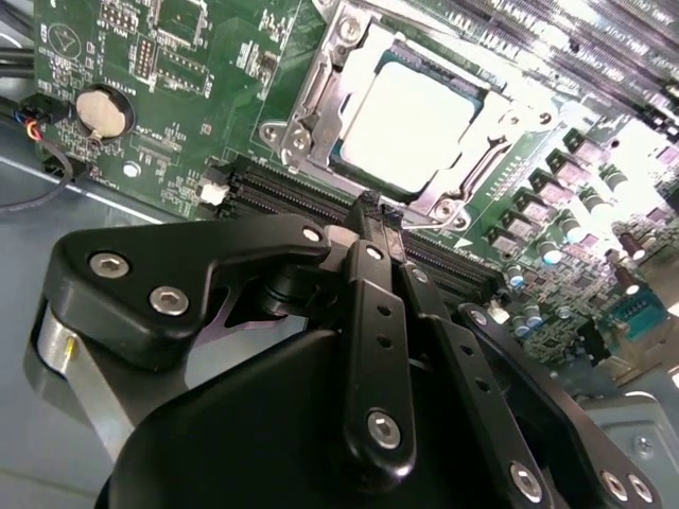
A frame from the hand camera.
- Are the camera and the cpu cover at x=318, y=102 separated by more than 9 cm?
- Yes.
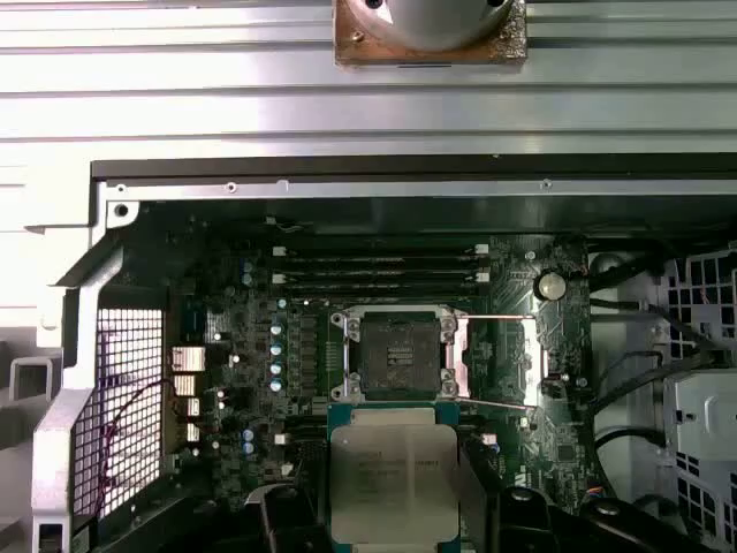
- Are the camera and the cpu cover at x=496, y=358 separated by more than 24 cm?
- Yes.
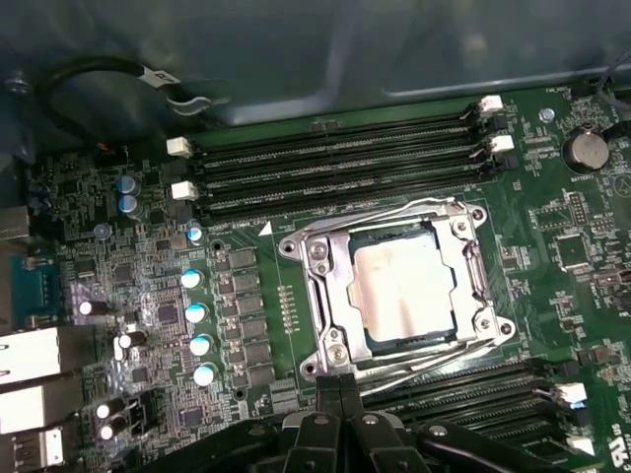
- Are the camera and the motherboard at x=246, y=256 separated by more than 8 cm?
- Yes.
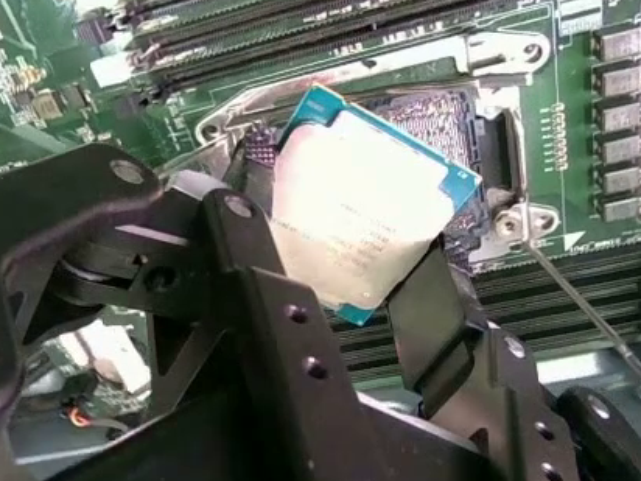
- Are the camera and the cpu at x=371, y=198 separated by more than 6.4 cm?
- Yes.
